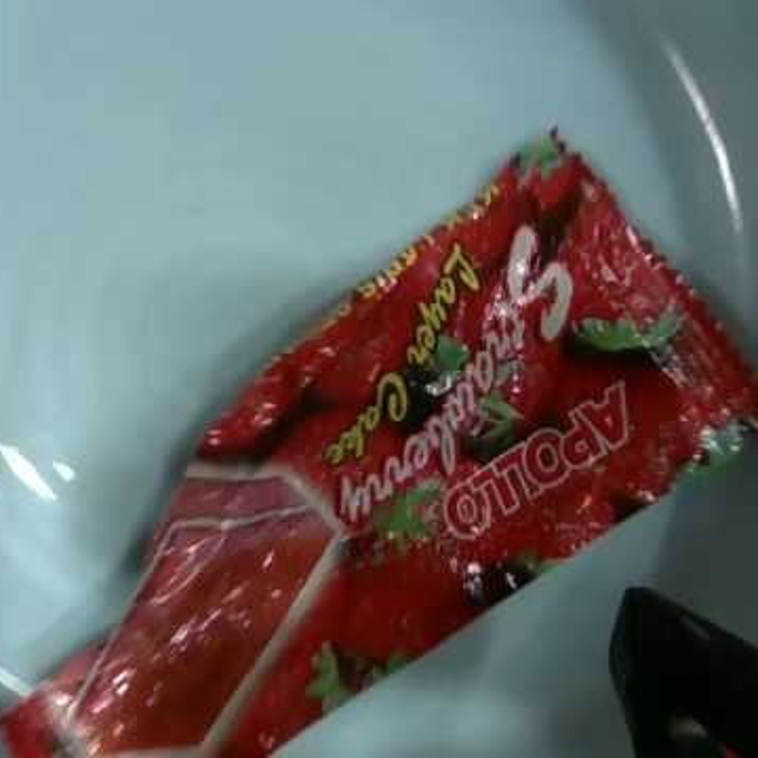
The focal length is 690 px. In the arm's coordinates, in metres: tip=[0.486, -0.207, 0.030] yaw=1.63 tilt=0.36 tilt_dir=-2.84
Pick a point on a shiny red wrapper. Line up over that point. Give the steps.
Shiny red wrapper: at (434, 485)
Where the gripper would land: (295, 564)
Offset right in the image ~ 0.024 m
Offset up in the image ~ 0.015 m
Image right, in the arm's axes = (cos(yaw), sin(yaw)) = (cos(1.63), sin(1.63)) = (-0.059, 0.998)
Image up, in the arm's axes = (-sin(yaw), cos(yaw)) = (-0.998, -0.059)
Move = offset right * image right + offset up * image up = 0.024 * (-0.059, 0.998) + 0.015 * (-0.998, -0.059) = (-0.016, 0.023) m
Target = tip + move = (0.486, -0.207) + (-0.016, 0.023) = (0.470, -0.184) m
Distance to move = sqrt((-0.016)**2 + 0.023**2) = 0.028 m
Lined up to begin with (within 0.02 m)? 0.028 >= 0.02, so no
